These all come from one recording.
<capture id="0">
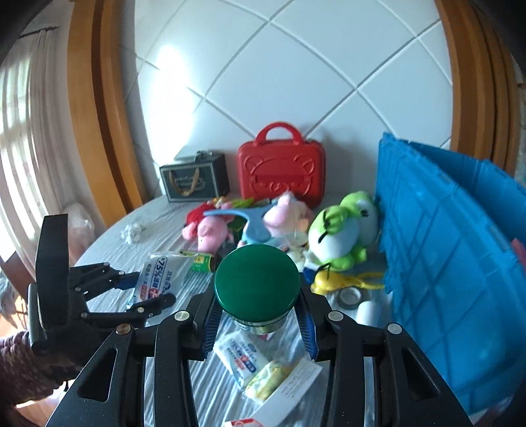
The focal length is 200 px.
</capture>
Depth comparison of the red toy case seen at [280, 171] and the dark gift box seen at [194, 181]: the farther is the dark gift box.
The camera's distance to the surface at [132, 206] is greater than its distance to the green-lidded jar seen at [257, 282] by 88.6 centimeters.
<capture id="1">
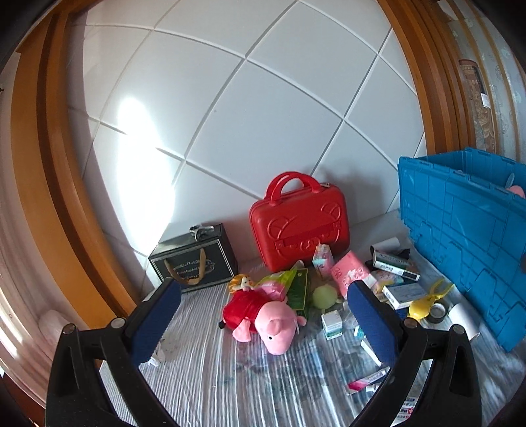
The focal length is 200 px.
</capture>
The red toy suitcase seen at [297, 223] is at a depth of 56.9 centimeters.
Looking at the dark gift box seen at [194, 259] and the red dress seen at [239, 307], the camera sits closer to the red dress.
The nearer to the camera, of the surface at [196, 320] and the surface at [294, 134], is the surface at [196, 320].
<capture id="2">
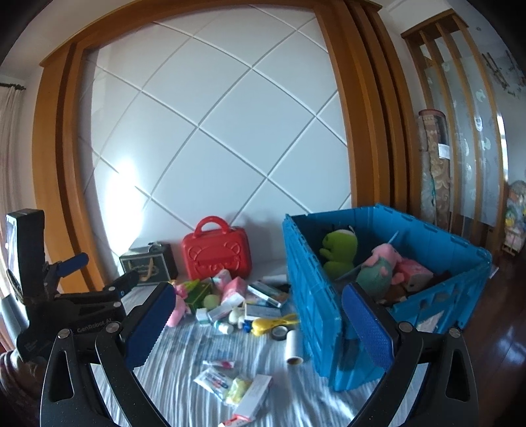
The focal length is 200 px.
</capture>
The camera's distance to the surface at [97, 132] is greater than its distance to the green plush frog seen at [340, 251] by 11.5 centimeters.
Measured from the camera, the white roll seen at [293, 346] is 45.6 centimeters away.
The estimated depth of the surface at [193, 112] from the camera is 84.5 centimeters.
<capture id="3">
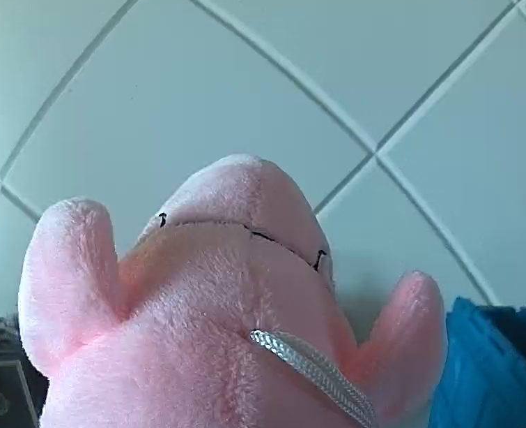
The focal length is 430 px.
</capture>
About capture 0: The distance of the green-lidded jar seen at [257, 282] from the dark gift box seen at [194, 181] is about 76.6 centimeters.
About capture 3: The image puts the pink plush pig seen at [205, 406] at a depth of 6.7 centimeters.
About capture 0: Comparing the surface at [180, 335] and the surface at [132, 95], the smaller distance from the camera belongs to the surface at [180, 335].
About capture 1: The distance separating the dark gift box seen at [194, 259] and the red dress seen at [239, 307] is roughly 26.4 centimeters.
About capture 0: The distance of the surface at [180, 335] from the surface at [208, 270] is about 43.4 centimeters.
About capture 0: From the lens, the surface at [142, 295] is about 17.2 centimeters away.
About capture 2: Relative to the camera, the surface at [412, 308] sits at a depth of 21.4 centimeters.
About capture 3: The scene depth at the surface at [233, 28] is 60.3 centimeters.
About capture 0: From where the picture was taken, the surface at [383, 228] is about 37.8 centimeters away.
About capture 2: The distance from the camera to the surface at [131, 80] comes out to 73.3 centimeters.
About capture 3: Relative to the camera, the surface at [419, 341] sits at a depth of 9.7 centimeters.
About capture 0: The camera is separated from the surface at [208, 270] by 47.9 centimeters.
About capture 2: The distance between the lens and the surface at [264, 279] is 82.0 centimeters.
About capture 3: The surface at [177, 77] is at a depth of 61.0 centimeters.
